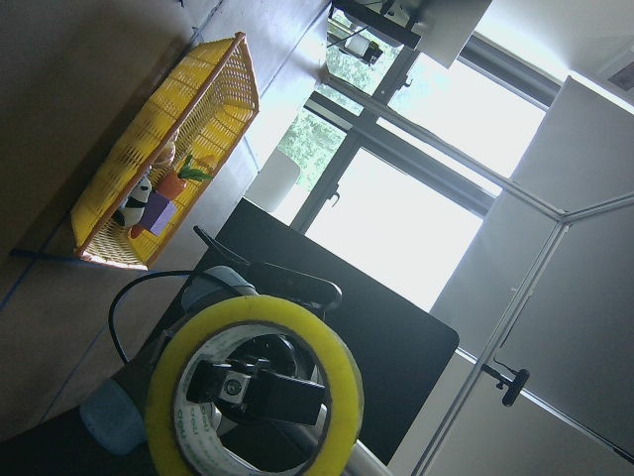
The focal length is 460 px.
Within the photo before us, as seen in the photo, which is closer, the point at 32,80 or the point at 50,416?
the point at 32,80

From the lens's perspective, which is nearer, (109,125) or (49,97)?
(49,97)

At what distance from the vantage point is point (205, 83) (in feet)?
2.138

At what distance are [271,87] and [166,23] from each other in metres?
0.542

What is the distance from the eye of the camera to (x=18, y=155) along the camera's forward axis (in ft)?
1.640

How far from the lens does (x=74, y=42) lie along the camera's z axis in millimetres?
482

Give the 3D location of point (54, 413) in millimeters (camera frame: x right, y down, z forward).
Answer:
(-594, 390, 1040)

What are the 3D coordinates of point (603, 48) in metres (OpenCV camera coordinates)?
(1.528, -1.028, 2.445)

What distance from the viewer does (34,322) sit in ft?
2.414

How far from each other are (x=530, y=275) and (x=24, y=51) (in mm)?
1446

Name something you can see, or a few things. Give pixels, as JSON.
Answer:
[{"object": "tape", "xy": [254, 392]}]

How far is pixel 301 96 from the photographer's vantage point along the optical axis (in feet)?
4.769

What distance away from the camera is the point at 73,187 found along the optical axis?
627 millimetres

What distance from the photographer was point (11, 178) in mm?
511

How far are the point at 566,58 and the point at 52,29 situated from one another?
2.939m

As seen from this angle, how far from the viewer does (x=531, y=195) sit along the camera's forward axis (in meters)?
1.493

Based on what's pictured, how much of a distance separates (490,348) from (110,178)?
122.5cm

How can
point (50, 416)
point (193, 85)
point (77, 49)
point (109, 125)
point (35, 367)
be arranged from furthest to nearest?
point (50, 416)
point (35, 367)
point (193, 85)
point (109, 125)
point (77, 49)
